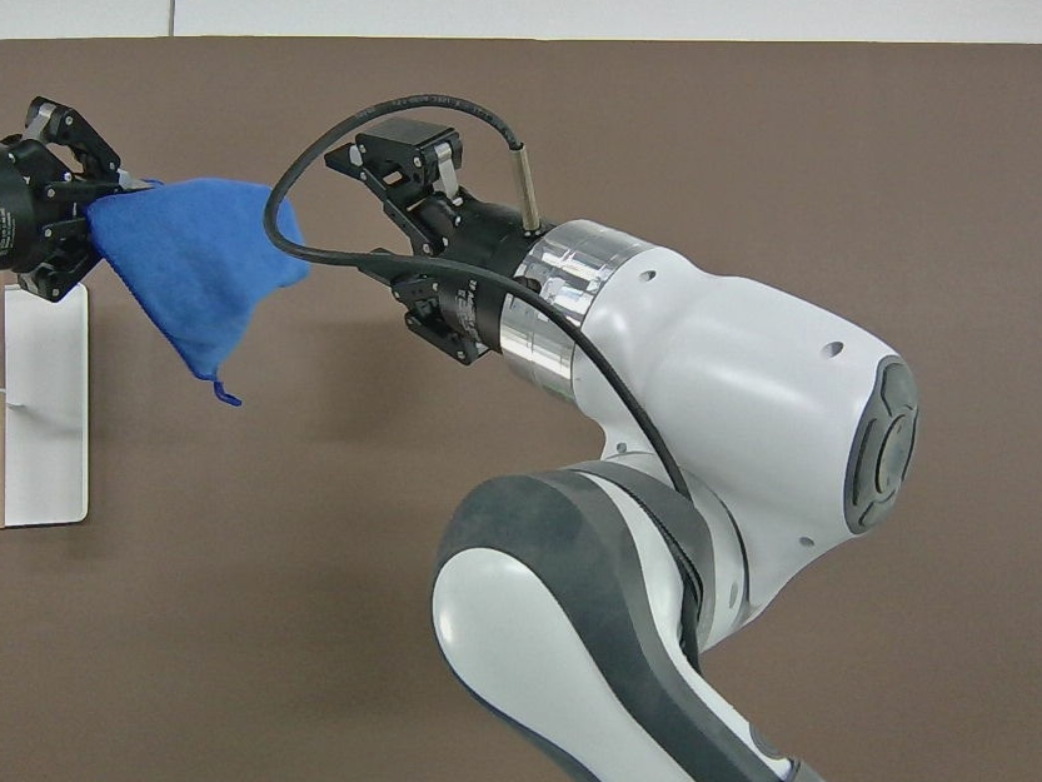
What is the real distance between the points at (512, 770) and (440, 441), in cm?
32.2
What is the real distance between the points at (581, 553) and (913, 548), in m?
0.66
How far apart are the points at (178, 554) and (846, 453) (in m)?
0.71
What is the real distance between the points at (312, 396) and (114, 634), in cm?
29.3
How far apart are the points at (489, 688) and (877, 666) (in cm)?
63.8
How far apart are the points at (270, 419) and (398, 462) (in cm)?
13.4
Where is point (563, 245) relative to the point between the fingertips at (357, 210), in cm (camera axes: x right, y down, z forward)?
12.3, 4.8, -14.1
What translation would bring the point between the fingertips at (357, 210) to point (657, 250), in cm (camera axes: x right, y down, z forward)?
16.6, 5.1, -14.5
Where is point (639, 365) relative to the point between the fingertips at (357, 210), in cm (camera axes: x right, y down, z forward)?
15.3, 10.5, -17.9
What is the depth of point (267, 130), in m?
0.89
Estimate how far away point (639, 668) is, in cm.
29.1
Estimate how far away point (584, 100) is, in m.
0.89
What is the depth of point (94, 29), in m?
0.91
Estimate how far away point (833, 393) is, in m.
0.32
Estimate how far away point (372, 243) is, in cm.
87.7
